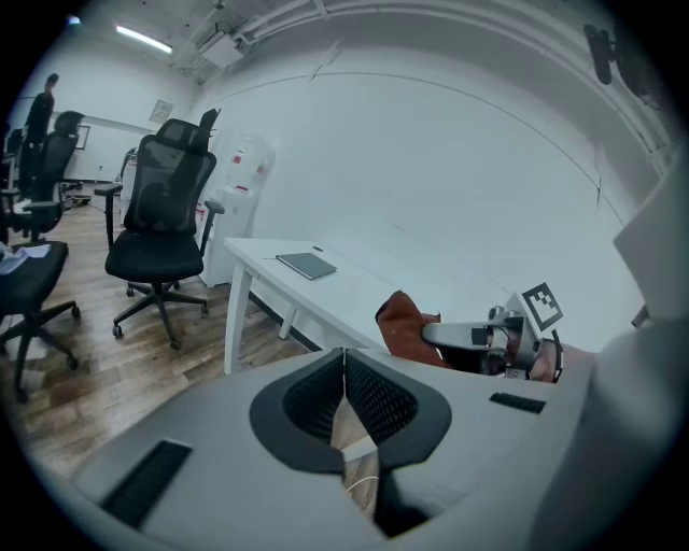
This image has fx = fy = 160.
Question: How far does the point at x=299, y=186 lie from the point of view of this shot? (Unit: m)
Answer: 1.078 m

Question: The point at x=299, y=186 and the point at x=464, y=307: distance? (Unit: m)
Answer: 1.343 m

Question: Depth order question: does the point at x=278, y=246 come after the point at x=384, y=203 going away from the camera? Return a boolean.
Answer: false

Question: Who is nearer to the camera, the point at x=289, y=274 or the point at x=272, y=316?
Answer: the point at x=289, y=274

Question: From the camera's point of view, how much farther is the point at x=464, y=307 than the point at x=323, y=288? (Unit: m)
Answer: 0.323 m

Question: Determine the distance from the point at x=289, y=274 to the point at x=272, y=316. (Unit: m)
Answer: 1.048 m

